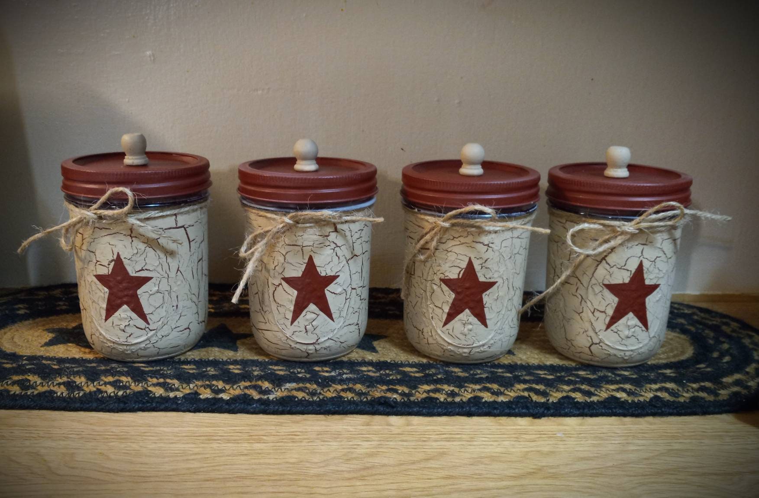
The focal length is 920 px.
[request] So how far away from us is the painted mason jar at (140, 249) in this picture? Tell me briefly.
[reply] Estimated at 568 mm.
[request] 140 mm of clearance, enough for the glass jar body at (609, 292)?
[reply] yep
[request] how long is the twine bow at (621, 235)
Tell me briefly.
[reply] Approximately 141 mm.
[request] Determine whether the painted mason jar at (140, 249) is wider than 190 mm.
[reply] nope
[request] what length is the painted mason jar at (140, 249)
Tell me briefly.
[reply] Roughly 141 mm at its longest.
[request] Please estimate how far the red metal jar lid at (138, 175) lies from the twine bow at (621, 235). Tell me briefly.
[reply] 296 mm
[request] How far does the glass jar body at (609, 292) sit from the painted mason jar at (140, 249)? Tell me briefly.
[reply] 293 mm or so.
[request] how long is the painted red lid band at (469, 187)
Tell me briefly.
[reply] Estimated 84 mm.
